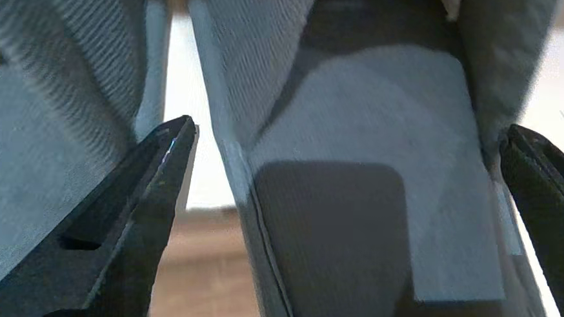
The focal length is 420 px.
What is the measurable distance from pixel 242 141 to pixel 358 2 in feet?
0.241

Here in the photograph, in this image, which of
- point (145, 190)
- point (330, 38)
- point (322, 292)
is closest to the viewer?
point (145, 190)

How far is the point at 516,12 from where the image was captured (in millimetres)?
118

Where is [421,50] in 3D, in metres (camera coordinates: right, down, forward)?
(0.053, -0.041, 0.155)

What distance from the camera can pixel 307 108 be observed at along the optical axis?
13.9 cm

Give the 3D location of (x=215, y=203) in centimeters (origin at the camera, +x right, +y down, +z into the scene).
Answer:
(-2.1, 1.4, 13.4)

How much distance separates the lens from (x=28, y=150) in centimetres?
12.9

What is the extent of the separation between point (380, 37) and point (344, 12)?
0.054ft

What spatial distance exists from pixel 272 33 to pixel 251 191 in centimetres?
4.7

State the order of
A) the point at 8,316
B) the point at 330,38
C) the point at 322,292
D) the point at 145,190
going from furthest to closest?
the point at 330,38
the point at 322,292
the point at 145,190
the point at 8,316

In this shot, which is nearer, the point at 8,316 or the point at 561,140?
the point at 8,316

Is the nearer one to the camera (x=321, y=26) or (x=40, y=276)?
(x=40, y=276)

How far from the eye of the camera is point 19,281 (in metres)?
0.069

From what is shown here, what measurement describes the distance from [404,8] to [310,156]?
0.076 m

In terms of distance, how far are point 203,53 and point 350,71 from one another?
5.1cm

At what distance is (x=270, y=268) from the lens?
0.121 metres

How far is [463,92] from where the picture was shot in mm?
151

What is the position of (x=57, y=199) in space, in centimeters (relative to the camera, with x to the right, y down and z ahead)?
(-6.5, 1.2, 12.6)

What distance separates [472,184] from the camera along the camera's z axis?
0.135m

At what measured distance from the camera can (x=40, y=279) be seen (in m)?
0.070

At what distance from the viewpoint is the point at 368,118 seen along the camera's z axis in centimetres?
14.0

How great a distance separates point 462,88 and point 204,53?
94 mm

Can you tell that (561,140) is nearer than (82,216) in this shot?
No
